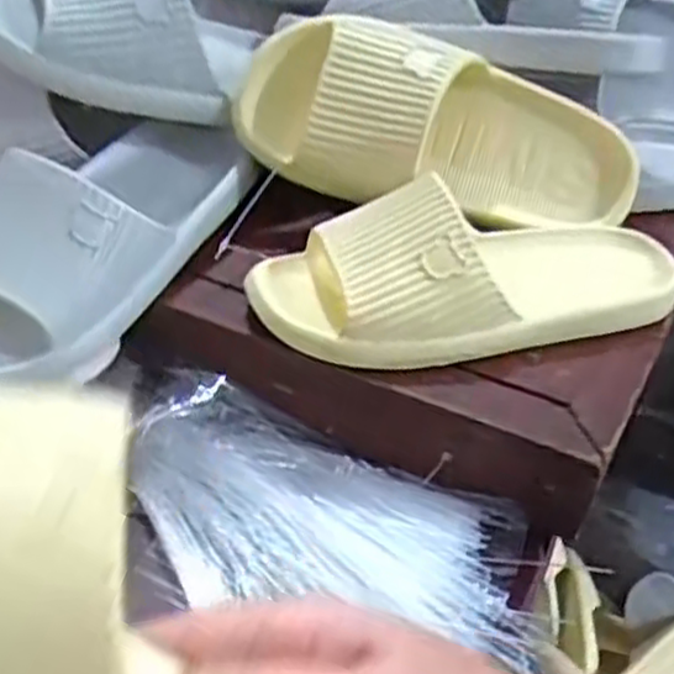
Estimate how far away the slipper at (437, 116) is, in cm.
53.8
